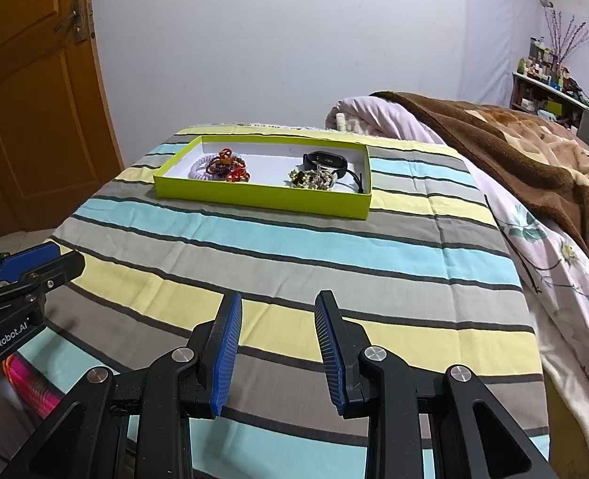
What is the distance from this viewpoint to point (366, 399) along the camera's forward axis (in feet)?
0.226

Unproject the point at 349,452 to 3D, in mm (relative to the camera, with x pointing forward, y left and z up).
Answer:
(143, -37, -134)

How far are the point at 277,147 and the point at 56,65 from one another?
1.023m

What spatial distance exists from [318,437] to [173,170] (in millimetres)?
381

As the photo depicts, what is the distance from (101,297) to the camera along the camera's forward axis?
0.231m

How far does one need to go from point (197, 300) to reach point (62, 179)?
1242 mm

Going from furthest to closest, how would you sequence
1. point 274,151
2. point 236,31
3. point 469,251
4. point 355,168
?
point 236,31 → point 274,151 → point 355,168 → point 469,251

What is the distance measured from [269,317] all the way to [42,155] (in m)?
1.334

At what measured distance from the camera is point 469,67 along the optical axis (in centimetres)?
142.1

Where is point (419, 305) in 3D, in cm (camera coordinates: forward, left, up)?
(23.3, -11.1, -5.8)

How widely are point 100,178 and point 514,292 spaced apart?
1.347 metres

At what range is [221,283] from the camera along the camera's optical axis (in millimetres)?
254

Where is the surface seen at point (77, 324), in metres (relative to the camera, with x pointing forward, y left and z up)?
(0.203, 0.199, -0.082)

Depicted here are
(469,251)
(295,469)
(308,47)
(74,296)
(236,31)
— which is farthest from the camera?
(308,47)

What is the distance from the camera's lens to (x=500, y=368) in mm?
175

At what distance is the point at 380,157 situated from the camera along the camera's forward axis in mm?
452

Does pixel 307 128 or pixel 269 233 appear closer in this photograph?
pixel 269 233

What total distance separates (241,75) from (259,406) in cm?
139.1

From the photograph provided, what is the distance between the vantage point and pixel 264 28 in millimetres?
1081

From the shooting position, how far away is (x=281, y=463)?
0.137 m

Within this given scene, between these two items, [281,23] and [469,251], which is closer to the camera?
[469,251]

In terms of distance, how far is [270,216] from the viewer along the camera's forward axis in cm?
33.0
